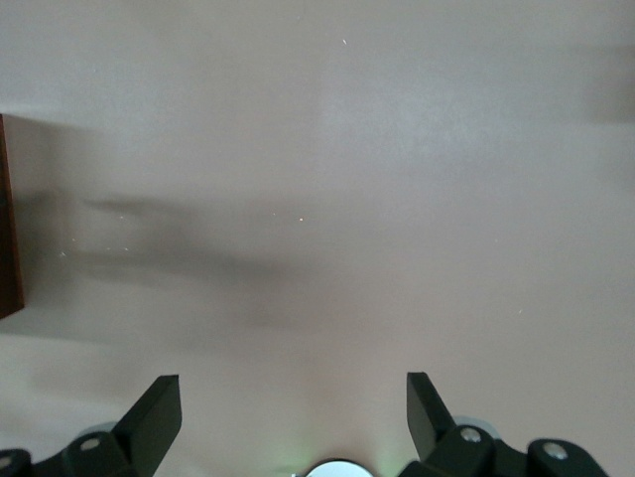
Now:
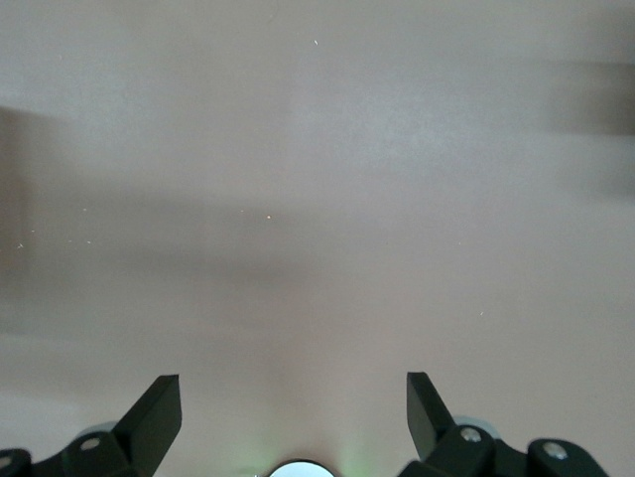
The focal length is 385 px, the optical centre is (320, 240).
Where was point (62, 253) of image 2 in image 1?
[101, 261]
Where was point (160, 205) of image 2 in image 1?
[194, 210]
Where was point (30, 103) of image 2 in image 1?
[67, 116]
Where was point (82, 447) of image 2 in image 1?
on the gripper
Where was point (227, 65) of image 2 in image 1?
[256, 69]
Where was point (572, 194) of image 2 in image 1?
[616, 186]
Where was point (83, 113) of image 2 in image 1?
[118, 124]
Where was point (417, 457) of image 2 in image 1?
on the gripper
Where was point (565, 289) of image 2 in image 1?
[608, 285]
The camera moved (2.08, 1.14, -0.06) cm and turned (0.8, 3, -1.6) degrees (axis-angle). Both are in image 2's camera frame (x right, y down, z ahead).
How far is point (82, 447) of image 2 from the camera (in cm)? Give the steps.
In image 1: it moves with the camera, so can't triangulate
Estimated depth ≈ 10.1 cm
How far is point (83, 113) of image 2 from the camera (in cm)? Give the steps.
In image 1: (118, 124)
Lens distortion: small
Corrected for the turn = (118, 124) rotated by (-0.8, -3, 1.6) degrees = (96, 121)
Shift in x = 96 − 83 = 13 px
Pixels from centre = 96 − 320 = -224 px
Depth = (focal length × move right − pixels from centre × move ahead) / shift = (385 × 2.08 − (-224) × (-0.06)) / 13 = (800.8 − 13.44) / 13 = 787.36 / 13 = 60.6 cm
